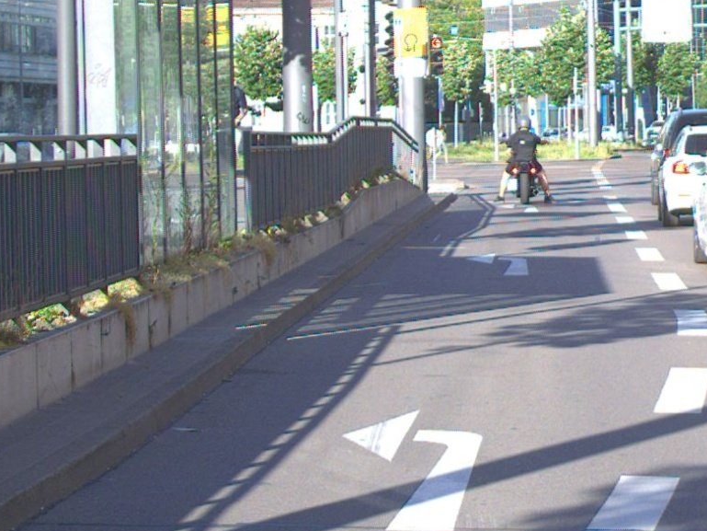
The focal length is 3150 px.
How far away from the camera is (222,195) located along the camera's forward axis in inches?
933

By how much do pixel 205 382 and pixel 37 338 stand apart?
2265 millimetres

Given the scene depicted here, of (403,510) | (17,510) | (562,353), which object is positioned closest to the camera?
(17,510)

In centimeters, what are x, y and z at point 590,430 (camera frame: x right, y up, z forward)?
(118, -81, 1563)

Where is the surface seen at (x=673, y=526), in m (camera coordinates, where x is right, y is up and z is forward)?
(1.21, -0.98, 11.89)

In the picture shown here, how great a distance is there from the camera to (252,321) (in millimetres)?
21644

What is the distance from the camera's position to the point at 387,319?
23802mm

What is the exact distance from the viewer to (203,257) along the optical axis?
71.8 feet

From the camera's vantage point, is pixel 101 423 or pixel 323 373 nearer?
pixel 101 423

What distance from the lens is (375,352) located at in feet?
67.3

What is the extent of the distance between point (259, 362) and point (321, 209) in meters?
12.0

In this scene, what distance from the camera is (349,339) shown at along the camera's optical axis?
21677mm

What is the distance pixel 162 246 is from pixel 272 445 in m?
4.63

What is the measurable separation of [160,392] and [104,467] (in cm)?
316

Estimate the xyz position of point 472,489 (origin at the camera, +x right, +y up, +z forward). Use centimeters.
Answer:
(49, -92, 1314)

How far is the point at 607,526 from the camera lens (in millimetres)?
11933

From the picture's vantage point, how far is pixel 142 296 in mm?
18307

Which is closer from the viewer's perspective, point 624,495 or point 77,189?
point 624,495

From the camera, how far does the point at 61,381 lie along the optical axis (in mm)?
14918

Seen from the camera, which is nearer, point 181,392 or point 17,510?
point 17,510

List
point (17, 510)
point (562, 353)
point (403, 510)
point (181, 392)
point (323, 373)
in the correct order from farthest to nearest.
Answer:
1. point (562, 353)
2. point (323, 373)
3. point (181, 392)
4. point (403, 510)
5. point (17, 510)

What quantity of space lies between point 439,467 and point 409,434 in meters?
1.34

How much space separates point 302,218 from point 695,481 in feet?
51.3
